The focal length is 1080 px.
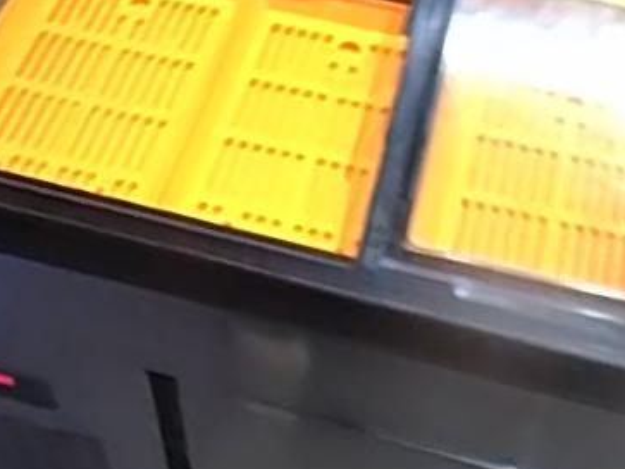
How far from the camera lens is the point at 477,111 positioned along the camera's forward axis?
3.145ft

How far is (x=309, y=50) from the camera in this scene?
3.268 feet

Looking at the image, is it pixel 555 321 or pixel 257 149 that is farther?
pixel 257 149

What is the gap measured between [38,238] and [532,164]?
420mm

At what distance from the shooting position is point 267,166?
3.066 feet

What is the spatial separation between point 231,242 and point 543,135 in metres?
0.332

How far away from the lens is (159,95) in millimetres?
972

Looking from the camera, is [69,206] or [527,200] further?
[527,200]

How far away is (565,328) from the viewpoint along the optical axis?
725mm

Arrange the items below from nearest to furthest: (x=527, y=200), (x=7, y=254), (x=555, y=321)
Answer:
(x=555, y=321)
(x=7, y=254)
(x=527, y=200)

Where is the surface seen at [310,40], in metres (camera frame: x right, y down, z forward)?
(-0.002, -0.180, 1.003)

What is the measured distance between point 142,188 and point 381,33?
270mm

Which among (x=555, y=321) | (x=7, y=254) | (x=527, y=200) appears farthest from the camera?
(x=527, y=200)

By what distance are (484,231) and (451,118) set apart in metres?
0.116

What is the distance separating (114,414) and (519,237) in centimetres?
40.9

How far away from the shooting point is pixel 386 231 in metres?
0.744

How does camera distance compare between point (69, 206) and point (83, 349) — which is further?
point (83, 349)

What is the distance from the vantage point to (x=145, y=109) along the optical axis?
0.965m

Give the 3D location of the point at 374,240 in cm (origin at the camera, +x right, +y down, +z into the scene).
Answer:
(4.3, 0.4, 74.4)

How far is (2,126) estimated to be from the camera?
94.5 cm

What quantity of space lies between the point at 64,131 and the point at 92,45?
0.105 metres

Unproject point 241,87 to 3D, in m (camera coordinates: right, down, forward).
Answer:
(-0.064, -0.133, 0.971)

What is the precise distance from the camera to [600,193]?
35.96 inches
